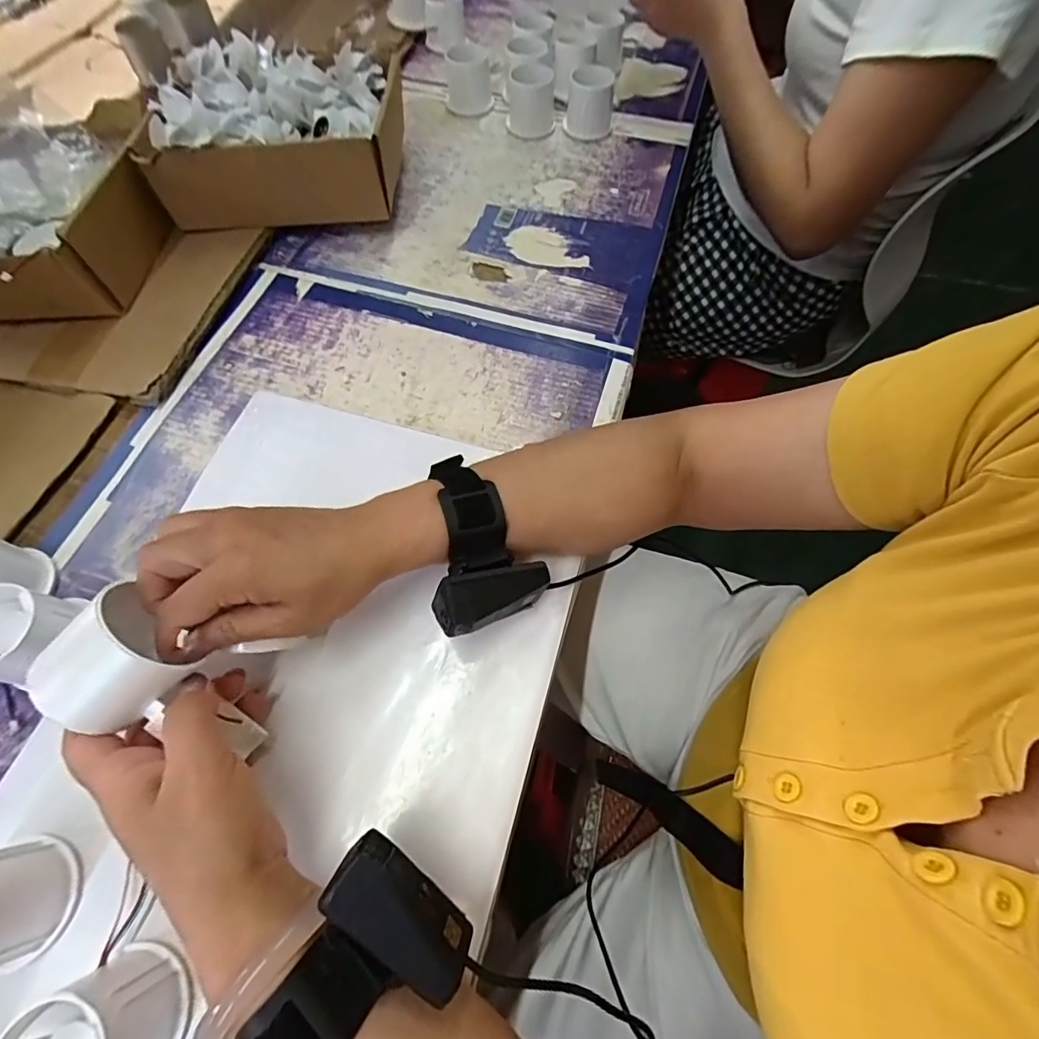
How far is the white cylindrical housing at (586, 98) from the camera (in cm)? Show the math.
Endpoints: (593, 63), (586, 141)
True size ≈ 9.0 cm
Size in the image = sqrt((593 - 586)^2 + (141 - 63)^2) = 78 px
Focal length ≈ 490 px
Distance from the camera = focal length * true size / size in the image = 490 * 9.0 / 78 = 56.5 cm
